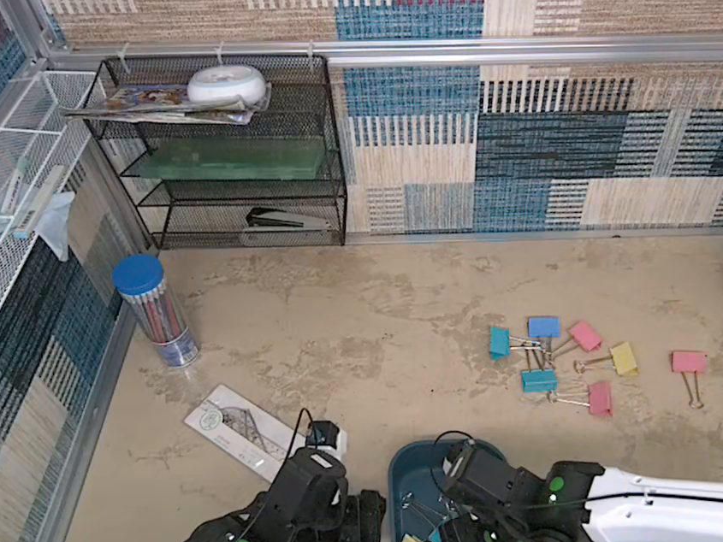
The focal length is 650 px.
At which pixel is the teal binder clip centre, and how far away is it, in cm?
(530, 382), 101.9 cm
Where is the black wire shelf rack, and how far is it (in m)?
(222, 149), 1.085 m
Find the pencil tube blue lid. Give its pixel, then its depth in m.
(139, 279), 0.907 m
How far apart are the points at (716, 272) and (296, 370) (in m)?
0.765
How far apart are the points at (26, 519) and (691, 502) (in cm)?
87.8
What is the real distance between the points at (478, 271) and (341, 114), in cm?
36.5
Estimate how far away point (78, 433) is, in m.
1.036
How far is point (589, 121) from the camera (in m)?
1.091
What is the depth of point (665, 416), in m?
0.992
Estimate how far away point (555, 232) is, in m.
1.267
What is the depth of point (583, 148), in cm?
112.9
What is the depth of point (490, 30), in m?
0.952
